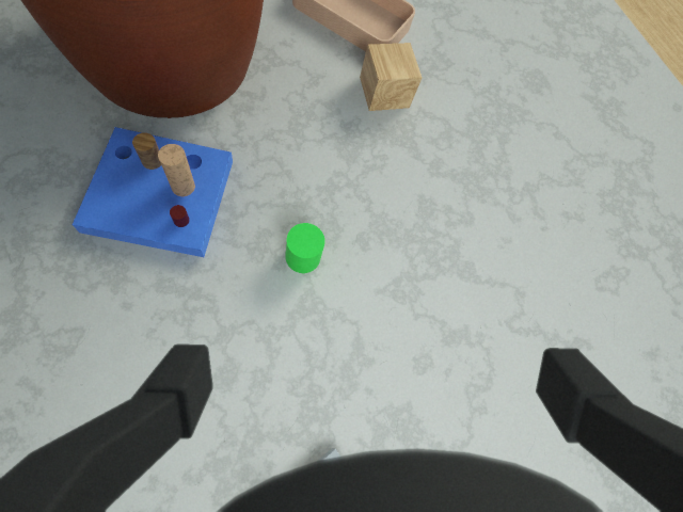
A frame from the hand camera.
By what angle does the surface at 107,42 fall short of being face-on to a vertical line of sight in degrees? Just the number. 87
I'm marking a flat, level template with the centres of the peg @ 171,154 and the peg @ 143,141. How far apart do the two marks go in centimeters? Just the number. 4.0
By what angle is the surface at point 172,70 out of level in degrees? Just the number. 82
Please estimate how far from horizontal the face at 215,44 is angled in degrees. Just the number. 85
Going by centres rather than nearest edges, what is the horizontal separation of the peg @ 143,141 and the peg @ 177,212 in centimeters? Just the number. 6.8
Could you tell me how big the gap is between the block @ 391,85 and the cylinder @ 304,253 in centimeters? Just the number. 17.3
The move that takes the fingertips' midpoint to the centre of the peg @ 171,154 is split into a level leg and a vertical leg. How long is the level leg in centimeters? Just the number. 22.7
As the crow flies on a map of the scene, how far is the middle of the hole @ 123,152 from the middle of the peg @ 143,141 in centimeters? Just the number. 2.7
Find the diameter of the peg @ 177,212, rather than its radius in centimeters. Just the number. 1.4
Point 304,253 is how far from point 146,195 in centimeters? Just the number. 15.5
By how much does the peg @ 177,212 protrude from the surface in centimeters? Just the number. 1.6
